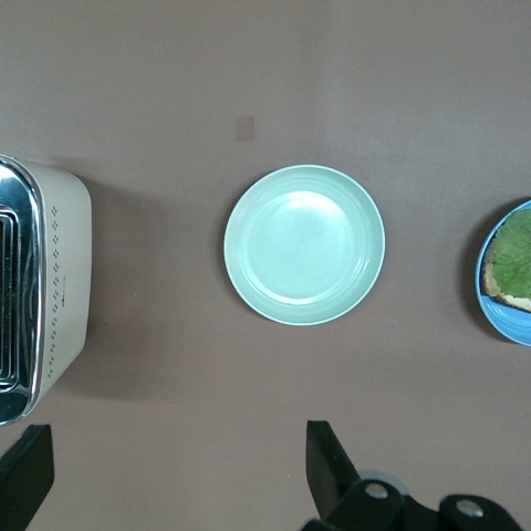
- Say how far the tool tip is from the toaster. Report lengths in inches. Answer in a sentence.
- The gap between the jaw tips and the toaster is about 11.6 inches.
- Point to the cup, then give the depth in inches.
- I can't tell, because I don't see any cup.
